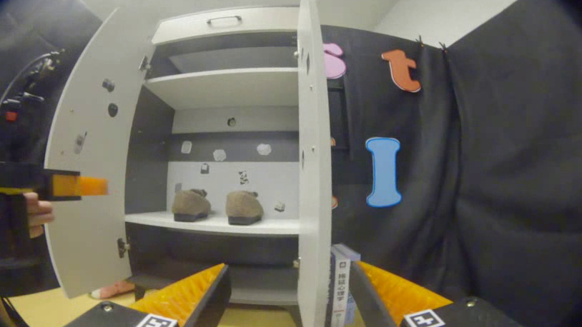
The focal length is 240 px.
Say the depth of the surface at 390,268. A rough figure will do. Approx. 0.84 metres
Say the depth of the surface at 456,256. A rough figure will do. Approx. 0.81 metres
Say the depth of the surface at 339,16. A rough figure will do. Approx. 1.81 metres
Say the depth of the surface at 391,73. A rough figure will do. Approx. 0.94 metres
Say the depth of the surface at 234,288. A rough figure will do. Approx. 0.49 metres
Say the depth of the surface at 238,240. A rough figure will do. Approx. 0.73 metres
